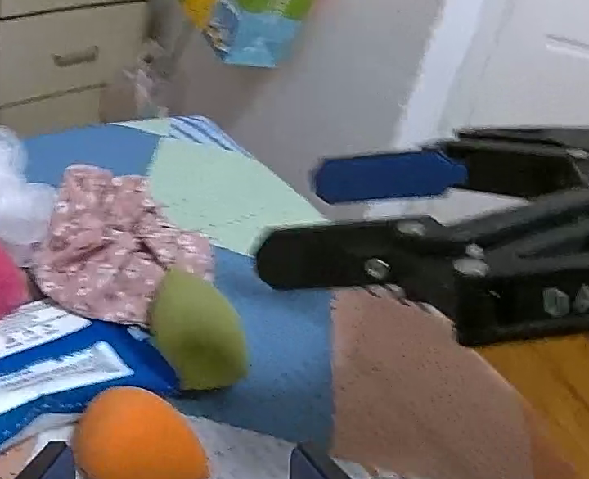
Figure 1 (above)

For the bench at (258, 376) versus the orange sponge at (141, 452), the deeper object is the bench.
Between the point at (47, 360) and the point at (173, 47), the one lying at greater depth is the point at (173, 47).
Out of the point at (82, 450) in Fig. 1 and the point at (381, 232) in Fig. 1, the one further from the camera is the point at (82, 450) in Fig. 1.
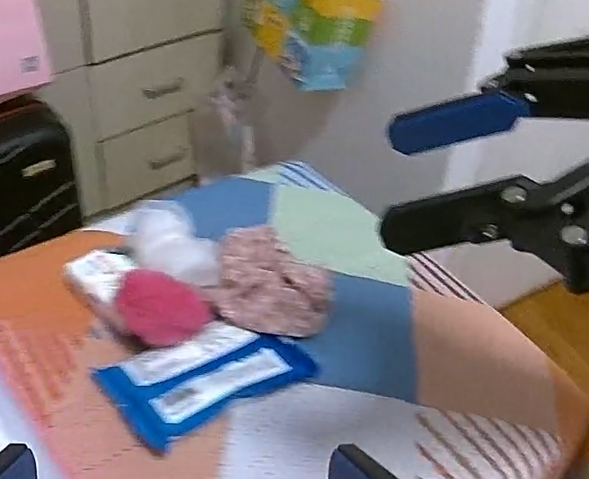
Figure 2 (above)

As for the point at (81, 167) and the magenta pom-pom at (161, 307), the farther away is the point at (81, 167).
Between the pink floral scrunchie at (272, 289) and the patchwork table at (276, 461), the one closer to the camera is the patchwork table.
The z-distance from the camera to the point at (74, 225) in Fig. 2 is 1.04 m.
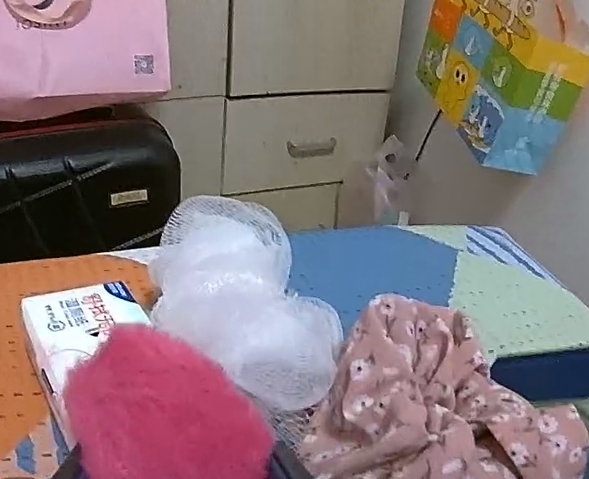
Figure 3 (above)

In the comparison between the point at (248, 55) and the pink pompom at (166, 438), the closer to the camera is the pink pompom at (166, 438).
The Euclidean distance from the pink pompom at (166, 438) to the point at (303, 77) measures 1.00 m.
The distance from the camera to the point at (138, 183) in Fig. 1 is 0.32 m.
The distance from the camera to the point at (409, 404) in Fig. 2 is 0.41 m.
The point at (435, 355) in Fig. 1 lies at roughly 0.33 m from the camera.
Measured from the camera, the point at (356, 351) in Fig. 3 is 0.18 m away.
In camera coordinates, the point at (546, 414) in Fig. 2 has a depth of 0.42 m.
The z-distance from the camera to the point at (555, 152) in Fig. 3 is 0.81 m.
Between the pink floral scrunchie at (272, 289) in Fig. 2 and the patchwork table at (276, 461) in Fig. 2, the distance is 0.12 m.
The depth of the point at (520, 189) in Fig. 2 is 0.17 m.
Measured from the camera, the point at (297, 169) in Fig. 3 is 1.16 m away.
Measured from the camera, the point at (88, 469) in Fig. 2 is 0.34 m away.
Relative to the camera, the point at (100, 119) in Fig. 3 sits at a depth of 0.79 m.
